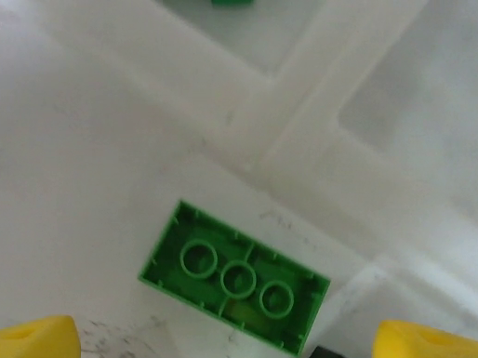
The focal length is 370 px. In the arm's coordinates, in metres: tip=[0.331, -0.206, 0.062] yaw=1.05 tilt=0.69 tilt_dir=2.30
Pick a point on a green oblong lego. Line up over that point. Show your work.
Green oblong lego: pixel (236, 277)
Going straight down, the gripper lands at: (198, 317)
Error right in the image: about 0.013 m
Error up in the image: about 0.015 m
Image right, in the arm's axes = (cos(yaw), sin(yaw)) = (cos(1.05), sin(1.05)) = (0.498, 0.867)
Image up, in the arm's axes = (-sin(yaw), cos(yaw)) = (-0.867, 0.498)
Move = error right * image right + error up * image up = 0.013 * (0.498, 0.867) + 0.015 * (-0.867, 0.498) = (-0.007, 0.019) m
New position = tip + move = (0.331, -0.206) + (-0.007, 0.019) = (0.324, -0.187) m
Distance to move = sqrt((-0.007)^2 + 0.019^2) = 0.02025 m
Already lined up (within 0.02 m)? 0.02025 >= 0.02, so no
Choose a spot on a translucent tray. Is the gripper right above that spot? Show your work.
Translucent tray: pixel (297, 120)
Going straight down, the gripper lands at: (198, 317)
Error right in the image: about 0.024 m
Error up in the image: about 0.065 m
Image right, in the arm's axes = (cos(yaw), sin(yaw)) = (cos(1.05), sin(1.05)) = (0.498, 0.867)
Image up, in the arm's axes = (-sin(yaw), cos(yaw)) = (-0.867, 0.498)
Move = error right * image right + error up * image up = 0.024 * (0.498, 0.867) + 0.065 * (-0.867, 0.498) = (-0.044, 0.053) m
New position = tip + move = (0.331, -0.206) + (-0.044, 0.053) = (0.287, -0.153) m
Distance to move = sqrt((-0.044)^2 + 0.053^2) = 0.069 m
Lined up (within 0.02 m)? 0.069 >= 0.02, so no
